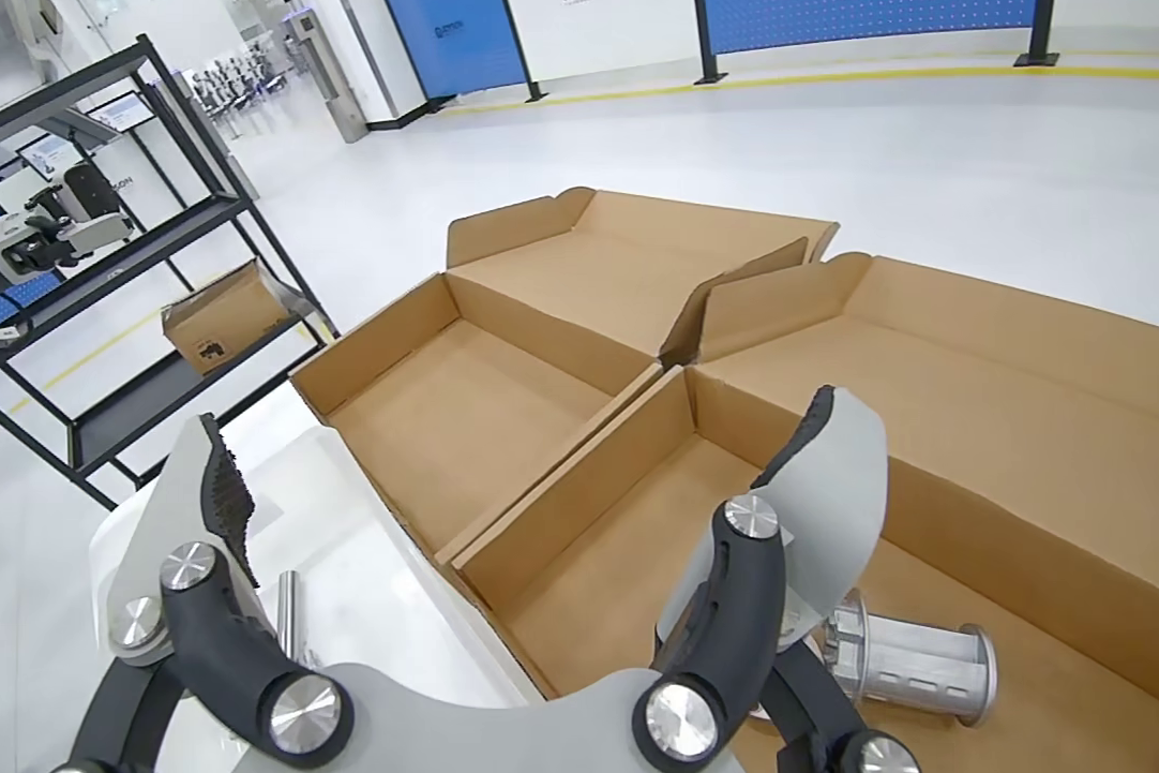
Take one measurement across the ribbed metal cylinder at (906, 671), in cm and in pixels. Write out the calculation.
Real span ≈ 3.8 cm
Edges: (898, 704), (920, 624)
Apparent span = √((920 - 898)² + (704 - 624)²) = 83 px
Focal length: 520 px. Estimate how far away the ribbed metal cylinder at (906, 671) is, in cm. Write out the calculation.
Depth = focal length · real span / apparent span = 520 · 3.8 / 83 = 23.8 cm
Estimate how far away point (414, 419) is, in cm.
53.3
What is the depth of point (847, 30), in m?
2.10
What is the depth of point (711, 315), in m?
0.37
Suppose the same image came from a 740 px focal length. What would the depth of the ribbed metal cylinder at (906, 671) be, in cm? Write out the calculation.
Depth = focal length · real span / apparent span = 740 · 3.8 / 83 = 33.9 cm
